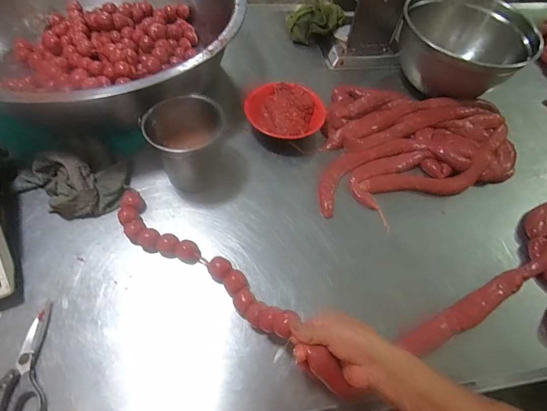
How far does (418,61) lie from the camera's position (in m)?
0.76

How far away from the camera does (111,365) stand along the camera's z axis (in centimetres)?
48.3

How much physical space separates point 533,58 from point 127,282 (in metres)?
0.94

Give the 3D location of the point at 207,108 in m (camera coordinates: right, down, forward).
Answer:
(-0.119, -0.175, 0.593)

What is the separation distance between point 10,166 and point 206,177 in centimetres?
39.3

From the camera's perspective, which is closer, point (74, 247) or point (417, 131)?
point (74, 247)

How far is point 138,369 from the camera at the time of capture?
1.604 feet

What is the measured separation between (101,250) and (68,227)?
0.264 feet

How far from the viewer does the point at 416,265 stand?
592 millimetres

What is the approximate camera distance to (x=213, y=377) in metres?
0.49

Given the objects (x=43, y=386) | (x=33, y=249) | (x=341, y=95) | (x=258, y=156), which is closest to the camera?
(x=43, y=386)

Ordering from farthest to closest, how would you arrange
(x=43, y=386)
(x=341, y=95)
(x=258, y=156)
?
(x=341, y=95) > (x=258, y=156) > (x=43, y=386)

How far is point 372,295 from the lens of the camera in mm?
548

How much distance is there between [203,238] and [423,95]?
2.102 feet

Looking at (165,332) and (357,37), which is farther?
(357,37)

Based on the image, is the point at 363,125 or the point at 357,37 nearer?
the point at 363,125

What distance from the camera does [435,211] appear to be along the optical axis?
65.4cm

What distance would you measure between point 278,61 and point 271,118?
264mm

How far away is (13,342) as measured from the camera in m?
0.49

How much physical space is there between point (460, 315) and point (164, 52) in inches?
31.72

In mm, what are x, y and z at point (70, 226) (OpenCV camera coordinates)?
(-360, 37, 585)

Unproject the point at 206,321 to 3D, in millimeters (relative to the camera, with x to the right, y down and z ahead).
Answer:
(-106, 185, 525)

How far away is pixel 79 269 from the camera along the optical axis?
0.54 metres
